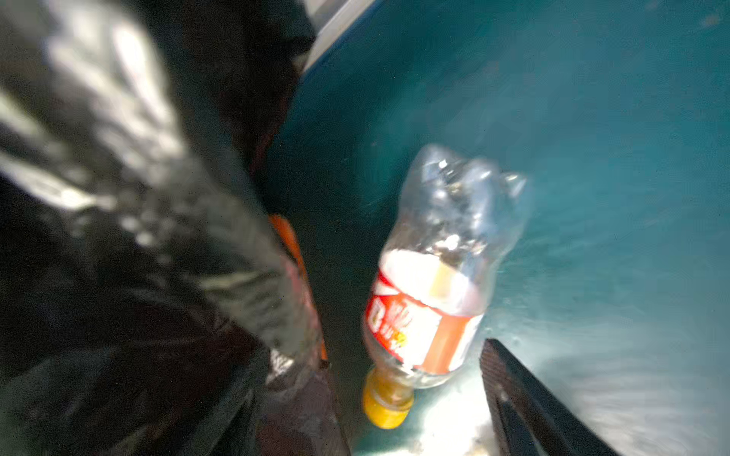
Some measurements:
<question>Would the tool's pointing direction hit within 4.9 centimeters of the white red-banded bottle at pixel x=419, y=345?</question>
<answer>yes</answer>
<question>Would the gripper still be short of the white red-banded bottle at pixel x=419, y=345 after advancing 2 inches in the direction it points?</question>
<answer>no</answer>
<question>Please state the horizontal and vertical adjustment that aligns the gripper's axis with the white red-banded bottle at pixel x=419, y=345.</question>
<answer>right 2.7 centimeters, down 2.2 centimeters</answer>
